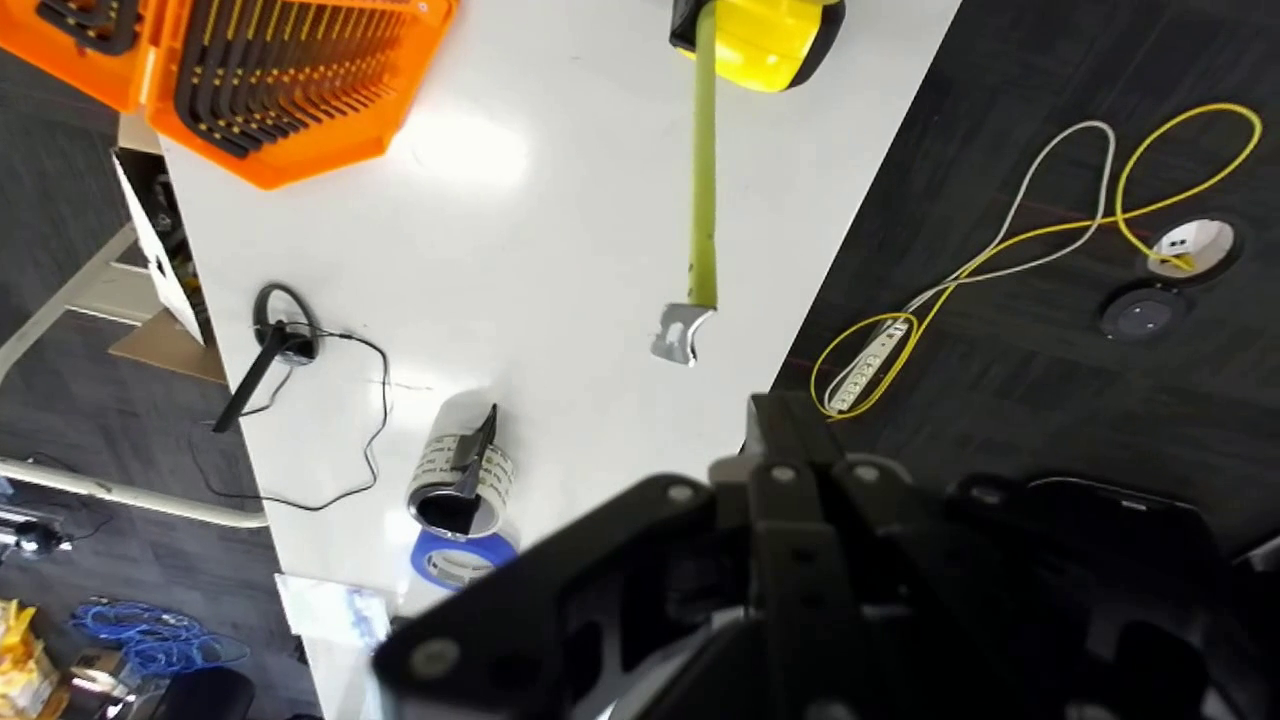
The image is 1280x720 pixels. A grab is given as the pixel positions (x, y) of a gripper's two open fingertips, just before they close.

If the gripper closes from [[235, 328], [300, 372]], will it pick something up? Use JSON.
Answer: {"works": true}

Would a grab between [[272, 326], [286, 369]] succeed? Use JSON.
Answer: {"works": true}

